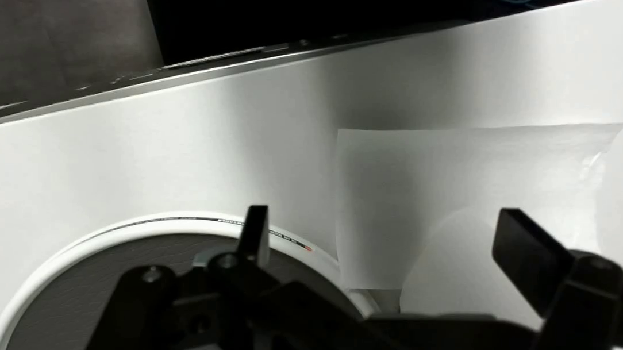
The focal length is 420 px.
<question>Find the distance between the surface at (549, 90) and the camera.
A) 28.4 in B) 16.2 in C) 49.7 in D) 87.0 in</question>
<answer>B)</answer>
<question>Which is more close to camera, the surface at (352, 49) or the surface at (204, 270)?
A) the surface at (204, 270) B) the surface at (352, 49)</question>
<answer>A)</answer>
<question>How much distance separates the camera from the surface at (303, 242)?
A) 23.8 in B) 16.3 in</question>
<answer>B)</answer>
